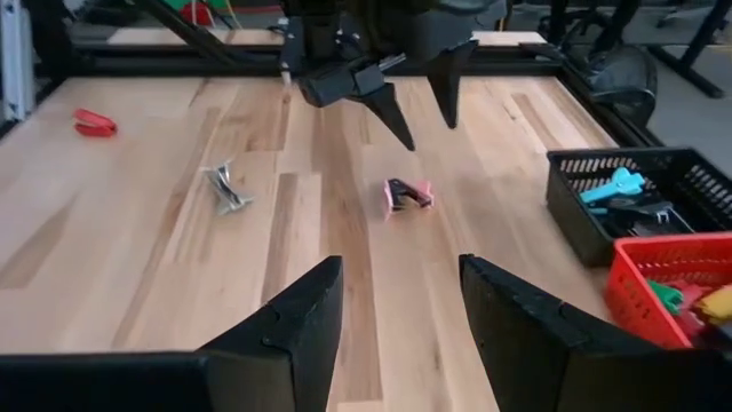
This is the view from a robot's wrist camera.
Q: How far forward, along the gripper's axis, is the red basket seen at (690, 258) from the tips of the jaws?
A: 15.4 centimetres
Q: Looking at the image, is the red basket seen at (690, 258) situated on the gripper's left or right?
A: Right
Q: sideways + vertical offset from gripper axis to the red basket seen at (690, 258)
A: Right 23.2 centimetres; down 8.0 centimetres
